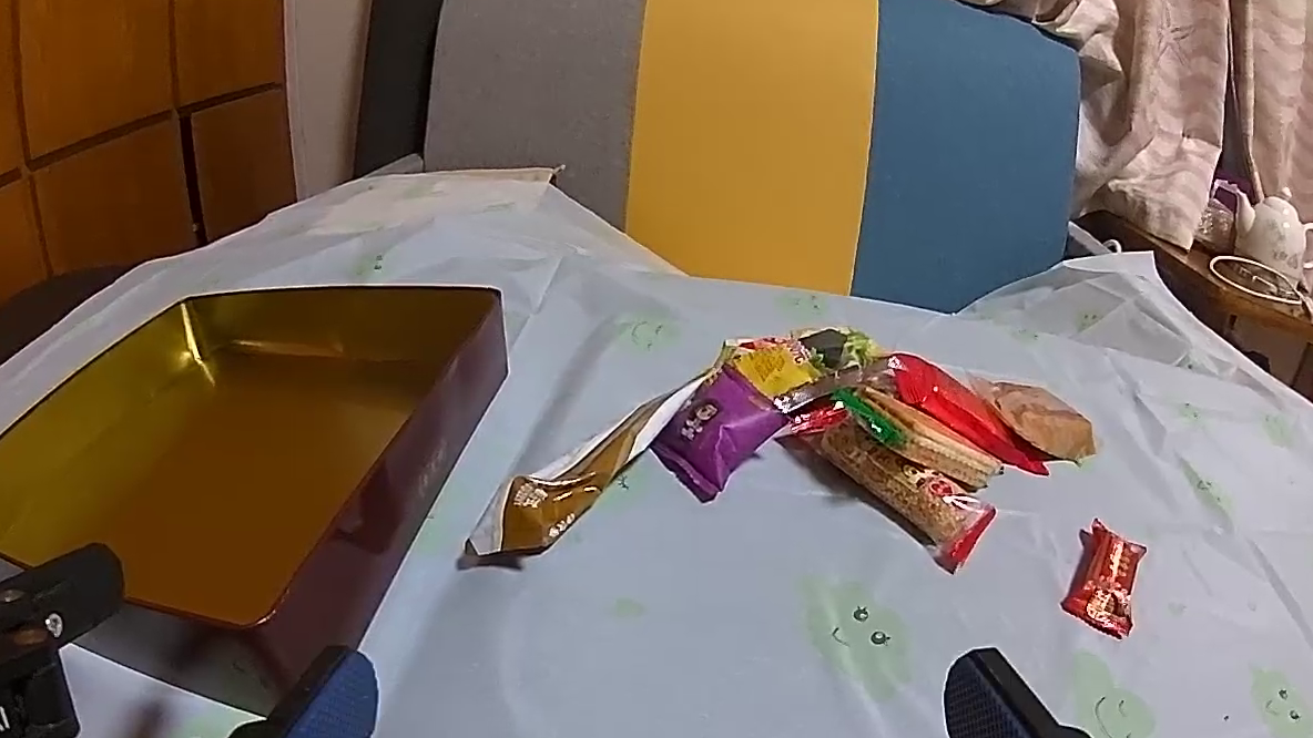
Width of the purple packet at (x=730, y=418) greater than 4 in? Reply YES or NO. NO
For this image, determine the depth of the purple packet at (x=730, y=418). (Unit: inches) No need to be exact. 13 in
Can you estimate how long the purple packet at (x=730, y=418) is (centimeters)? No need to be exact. 6 cm
